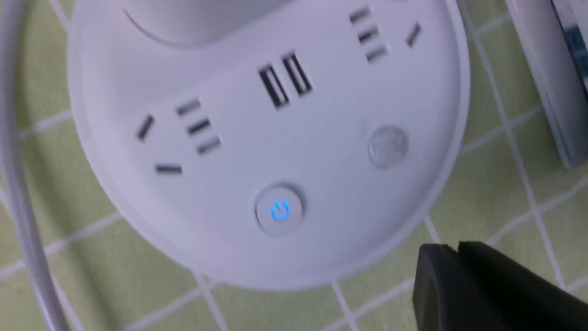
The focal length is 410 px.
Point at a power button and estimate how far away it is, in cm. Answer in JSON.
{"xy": [278, 206], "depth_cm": 13.6}
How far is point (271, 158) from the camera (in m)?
0.14
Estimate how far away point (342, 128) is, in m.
0.14
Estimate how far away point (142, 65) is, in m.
0.13
